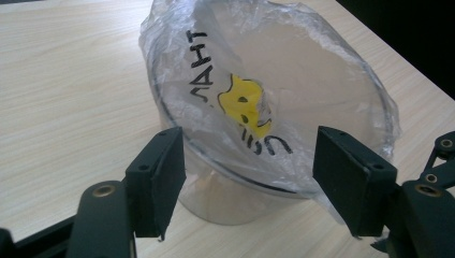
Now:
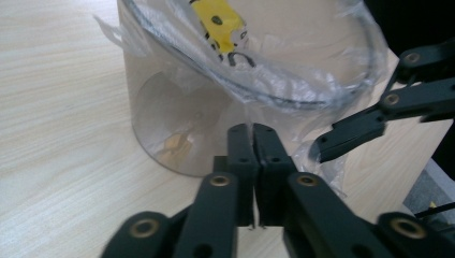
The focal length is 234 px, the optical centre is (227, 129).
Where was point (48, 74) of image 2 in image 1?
[99, 133]
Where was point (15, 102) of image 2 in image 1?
[74, 160]
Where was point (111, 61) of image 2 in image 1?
[149, 116]
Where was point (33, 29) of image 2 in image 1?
[89, 94]
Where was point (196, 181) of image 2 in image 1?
[225, 228]
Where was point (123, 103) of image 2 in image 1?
hidden
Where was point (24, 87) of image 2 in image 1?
[81, 146]
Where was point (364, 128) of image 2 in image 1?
moved
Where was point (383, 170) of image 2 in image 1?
hidden
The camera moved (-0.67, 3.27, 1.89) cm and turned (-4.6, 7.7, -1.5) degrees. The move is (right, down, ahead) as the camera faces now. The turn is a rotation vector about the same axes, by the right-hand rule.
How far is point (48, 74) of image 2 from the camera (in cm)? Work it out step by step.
Same point in image 1: (99, 133)
Lens distortion: small
Corrected for the turn = (99, 133) rotated by (4.6, -7.7, 1.5) degrees = (54, 110)
Shift in y = 110 - 74 = 36 px
Pixels from centre = 110 - 129 = -19 px
Depth = (focal length · move down - pixels from centre · move ahead) / shift = (234 · 3.27 - (-19) · 1.89) / 36 = (765.18 - (-35.91)) / 36 = 801.09 / 36 = 22.3 cm
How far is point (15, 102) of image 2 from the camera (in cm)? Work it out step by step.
Same point in image 1: (74, 160)
Lens distortion: small
Corrected for the turn = (74, 160) rotated by (4.6, -7.7, 1.5) degrees = (25, 138)
Shift in y = 138 - 102 = 36 px
Pixels from centre = 138 - 129 = 9 px
Depth = (focal length · move down - pixels from centre · move ahead) / shift = (234 · 3.27 - 9 · 1.89) / 36 = (765.18 - 17.01) / 36 = 748.17 / 36 = 20.8 cm
